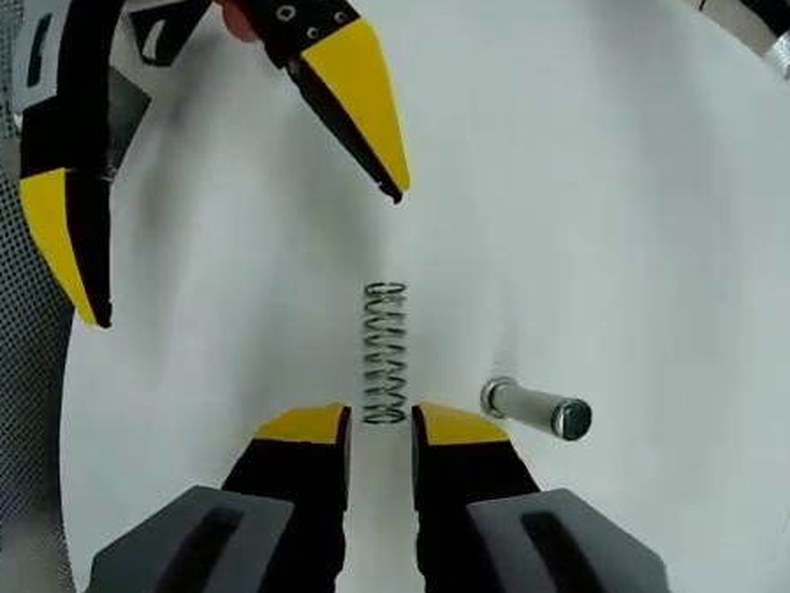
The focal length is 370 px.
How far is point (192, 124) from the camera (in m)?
0.17
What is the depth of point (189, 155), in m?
0.16
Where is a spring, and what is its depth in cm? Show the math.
Pixel: (382, 340)
Edge pixels: (384, 282), (384, 423)
Apparent span = 423 - 282 = 141 px
True span ≈ 5.3 cm
Distance = focal length · true span / apparent span = 370 · 5.3 / 141 = 13.9 cm
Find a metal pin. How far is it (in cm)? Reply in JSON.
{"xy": [562, 417], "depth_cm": 7.3}
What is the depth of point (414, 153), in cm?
15.8
